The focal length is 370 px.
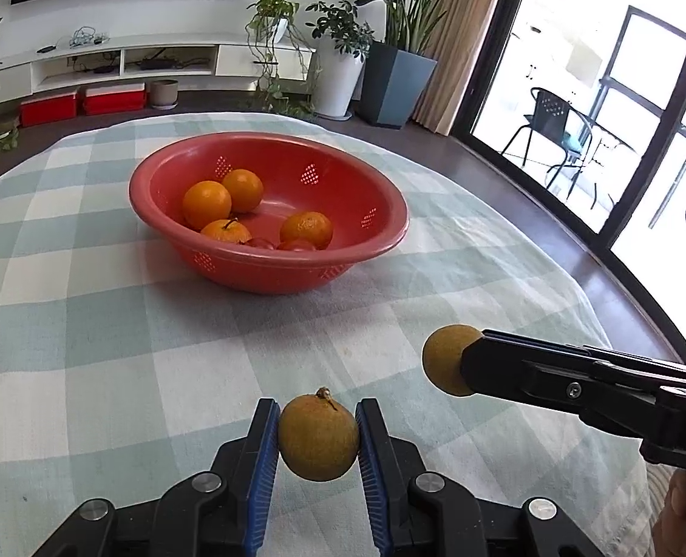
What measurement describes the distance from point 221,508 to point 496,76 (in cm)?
299.9

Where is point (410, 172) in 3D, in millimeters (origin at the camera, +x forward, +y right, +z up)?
(496, 93, 145)

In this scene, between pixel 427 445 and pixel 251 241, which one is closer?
pixel 427 445

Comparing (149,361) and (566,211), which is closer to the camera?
(149,361)

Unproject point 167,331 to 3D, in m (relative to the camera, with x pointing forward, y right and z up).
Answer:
(0.202, -0.103, -0.030)

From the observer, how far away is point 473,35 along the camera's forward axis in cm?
200.5

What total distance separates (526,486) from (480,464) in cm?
3.6

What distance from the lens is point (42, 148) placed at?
122.3 centimetres

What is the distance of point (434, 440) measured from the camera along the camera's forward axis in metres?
0.196

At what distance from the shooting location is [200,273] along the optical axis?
232mm

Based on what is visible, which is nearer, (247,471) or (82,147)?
(247,471)

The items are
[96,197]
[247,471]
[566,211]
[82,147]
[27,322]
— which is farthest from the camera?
[566,211]

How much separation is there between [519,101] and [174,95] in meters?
2.348

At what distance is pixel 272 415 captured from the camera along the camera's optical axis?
0.106 m

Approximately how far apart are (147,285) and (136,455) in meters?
0.117

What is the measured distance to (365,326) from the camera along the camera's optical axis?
0.251m

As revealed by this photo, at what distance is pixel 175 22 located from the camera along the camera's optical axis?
5.232 feet

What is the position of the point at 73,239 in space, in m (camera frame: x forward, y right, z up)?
(0.235, -0.205, 0.035)

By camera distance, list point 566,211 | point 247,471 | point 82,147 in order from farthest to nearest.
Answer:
point 566,211
point 82,147
point 247,471

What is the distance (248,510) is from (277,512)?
100 millimetres

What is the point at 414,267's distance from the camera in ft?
1.054

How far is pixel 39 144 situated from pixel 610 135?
3652 mm

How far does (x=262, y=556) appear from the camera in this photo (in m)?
0.126
